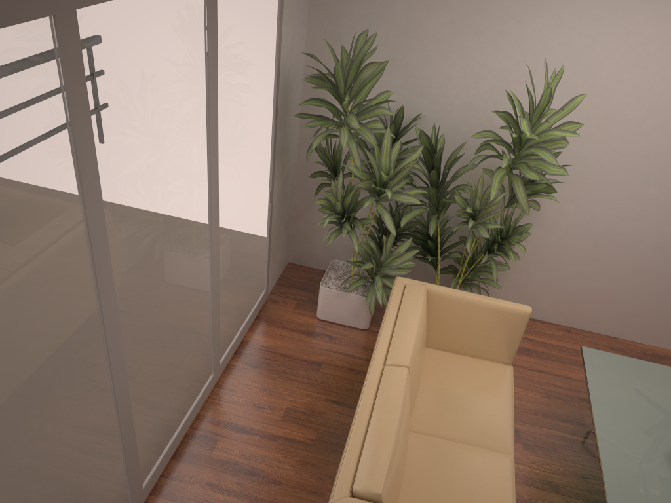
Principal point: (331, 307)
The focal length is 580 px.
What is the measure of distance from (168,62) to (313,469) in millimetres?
2275

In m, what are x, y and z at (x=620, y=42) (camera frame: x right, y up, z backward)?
(1.81, 1.65, -3.61)

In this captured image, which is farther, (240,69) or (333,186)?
(333,186)

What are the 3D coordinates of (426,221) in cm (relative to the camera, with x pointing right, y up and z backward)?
(76, 69, -460)

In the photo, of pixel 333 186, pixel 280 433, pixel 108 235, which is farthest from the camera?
pixel 333 186

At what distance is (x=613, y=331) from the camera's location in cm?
475

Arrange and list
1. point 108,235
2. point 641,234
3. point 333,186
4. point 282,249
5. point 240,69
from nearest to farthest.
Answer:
point 108,235
point 240,69
point 333,186
point 641,234
point 282,249

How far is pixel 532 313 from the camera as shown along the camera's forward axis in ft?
15.9

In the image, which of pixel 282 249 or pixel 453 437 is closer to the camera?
pixel 453 437

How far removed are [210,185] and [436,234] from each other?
1.90 meters

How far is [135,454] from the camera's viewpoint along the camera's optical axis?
281cm

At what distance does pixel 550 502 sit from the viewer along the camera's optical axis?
3.38 m

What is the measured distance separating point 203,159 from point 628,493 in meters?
2.61

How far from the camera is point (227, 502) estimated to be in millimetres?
3147

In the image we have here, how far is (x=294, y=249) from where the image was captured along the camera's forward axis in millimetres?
5054

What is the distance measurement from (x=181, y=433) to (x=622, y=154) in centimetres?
344

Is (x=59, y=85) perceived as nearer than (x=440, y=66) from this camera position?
Yes

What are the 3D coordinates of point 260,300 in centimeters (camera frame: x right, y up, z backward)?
(-54, 6, -445)

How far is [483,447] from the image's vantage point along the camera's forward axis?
3.14 m

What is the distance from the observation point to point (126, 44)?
1.96 m

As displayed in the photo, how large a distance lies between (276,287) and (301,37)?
191 centimetres

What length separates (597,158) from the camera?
4.02 m

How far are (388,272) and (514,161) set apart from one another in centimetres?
113
